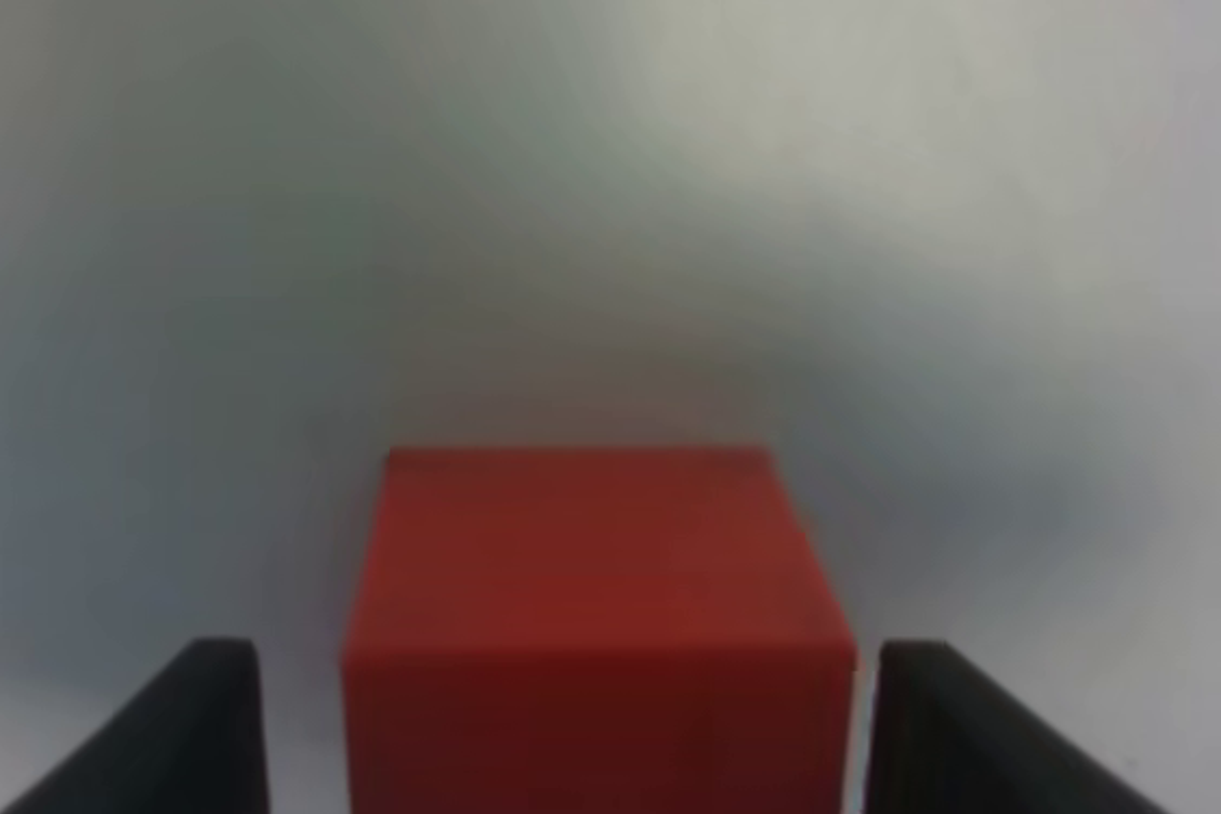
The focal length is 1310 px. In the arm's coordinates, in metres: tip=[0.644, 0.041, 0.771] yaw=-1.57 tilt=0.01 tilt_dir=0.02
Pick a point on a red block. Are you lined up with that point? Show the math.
Red block: pixel (600, 654)
Going straight down, the gripper lands at: (576, 687)
Error right in the image ≈ 0.001 m
Error up in the image ≈ 0.016 m
Image right, in the arm's axes = (cos(yaw), sin(yaw)) = (cos(-1.57), sin(-1.57)) = (0.001, -1.000)
Image up, in the arm's axes = (-sin(yaw), cos(yaw)) = (1.000, 0.001)
Move = error right · image right + error up · image up = 0.001 · (0.001, -1.000) + 0.016 · (1.000, 0.001) = (0.016, -0.001) m
Target = tip + move = (0.644, 0.041) + (0.016, -0.001) = (0.660, 0.040) m
Length of the move = √(0.016² + (-0.001)²) = 0.016 m
Lined up (within 0.02 m)? 0.016 < 0.02, so yes
